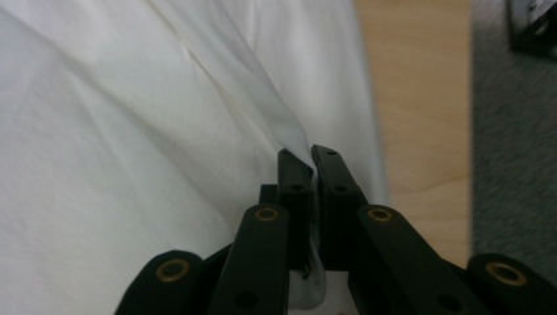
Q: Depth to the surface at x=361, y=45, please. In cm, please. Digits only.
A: 15.1
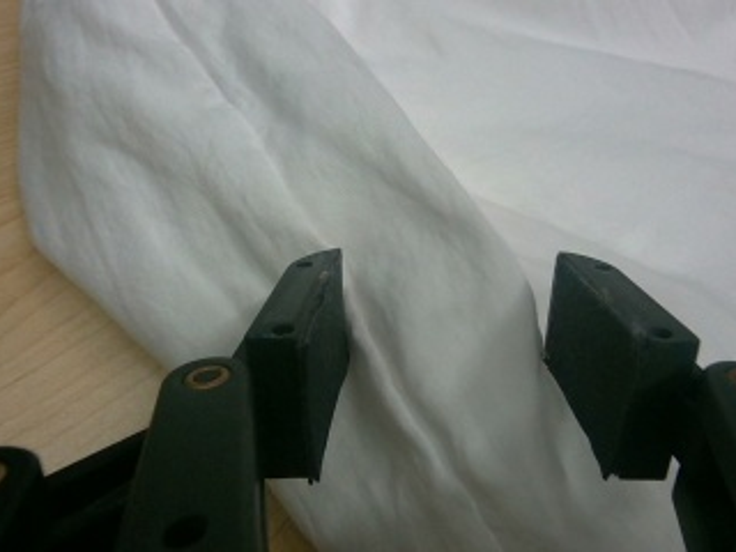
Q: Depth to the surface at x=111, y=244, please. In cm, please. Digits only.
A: 12.6
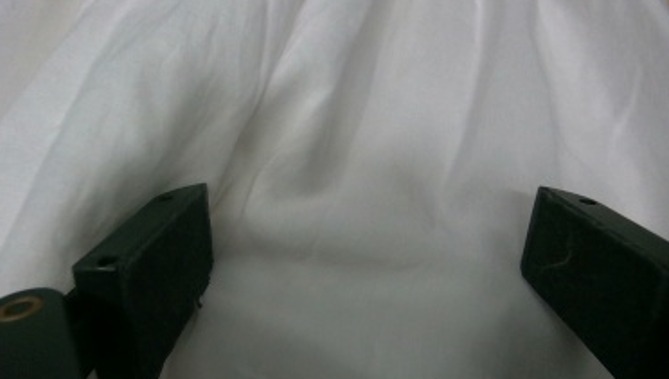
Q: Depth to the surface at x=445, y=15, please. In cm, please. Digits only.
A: 14.8
